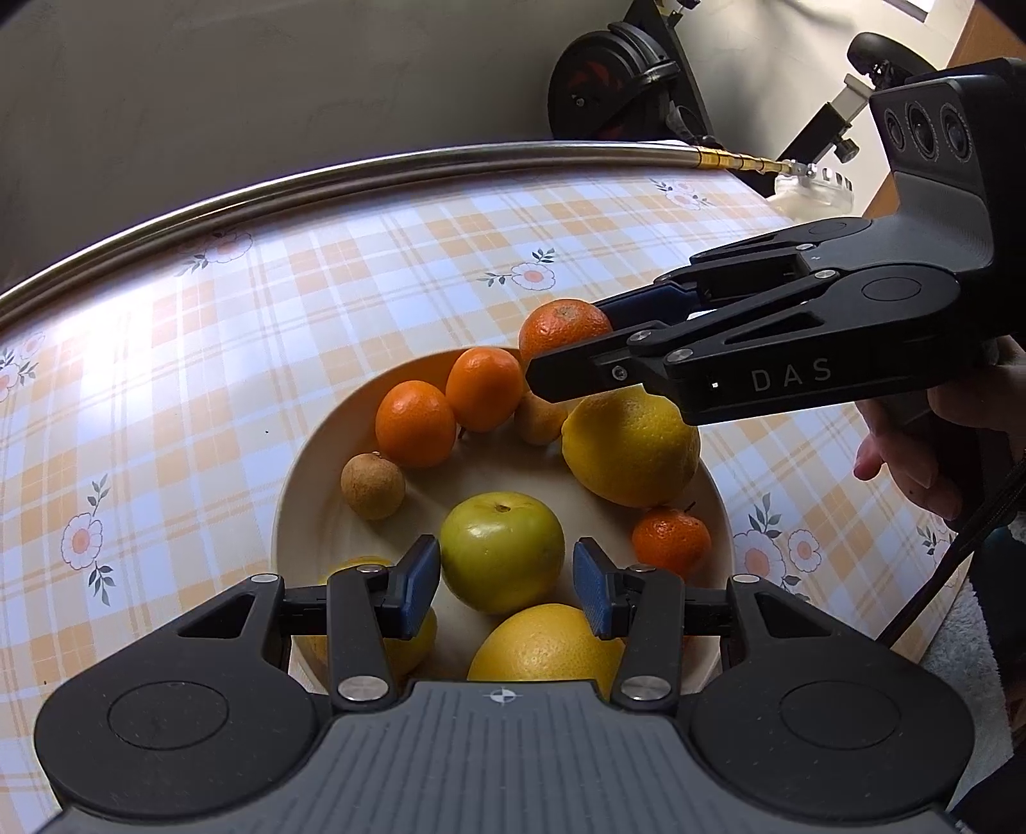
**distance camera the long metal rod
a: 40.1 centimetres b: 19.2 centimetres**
a: 40.1 centimetres

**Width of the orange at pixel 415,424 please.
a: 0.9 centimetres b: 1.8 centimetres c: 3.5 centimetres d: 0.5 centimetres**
c: 3.5 centimetres

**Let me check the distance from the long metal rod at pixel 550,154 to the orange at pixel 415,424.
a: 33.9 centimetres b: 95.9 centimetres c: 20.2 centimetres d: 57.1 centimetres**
a: 33.9 centimetres

